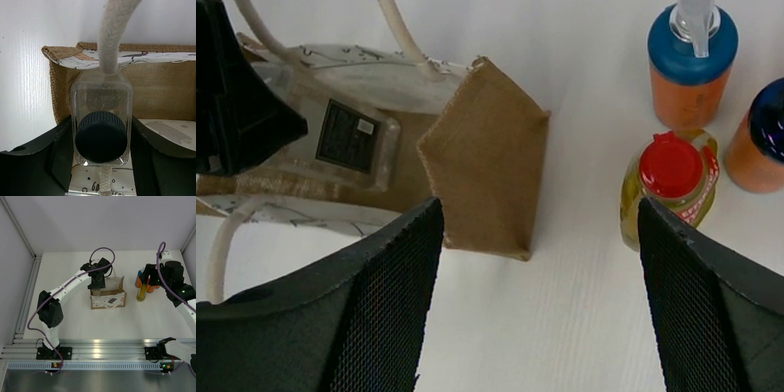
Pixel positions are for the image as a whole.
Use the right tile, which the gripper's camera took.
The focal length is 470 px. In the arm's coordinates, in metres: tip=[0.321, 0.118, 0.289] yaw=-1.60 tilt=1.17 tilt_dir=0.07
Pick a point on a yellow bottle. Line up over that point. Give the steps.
Yellow bottle: at (670, 186)
Going straight down, the gripper lands at: (615, 250)
Error right in the picture ≈ 0.044 m
Error up in the picture ≈ 0.017 m
Picture right, in the arm's axes = (cos(yaw), sin(yaw)) = (cos(-1.60), sin(-1.60)) = (-0.029, -1.000)
Picture up, in the arm's axes = (-sin(yaw), cos(yaw)) = (1.000, -0.029)
Move = error right × picture right + error up × picture up = 0.044 × (-0.029, -1.000) + 0.017 × (1.000, -0.029) = (0.016, -0.044) m
Goal = tip + move = (0.321, 0.118) + (0.016, -0.044) = (0.337, 0.074) m
Length of the move = √(0.016² + (-0.044)²) = 0.047 m
Lined up before moving (within 0.02 m)? 0.047 ≥ 0.02, so no
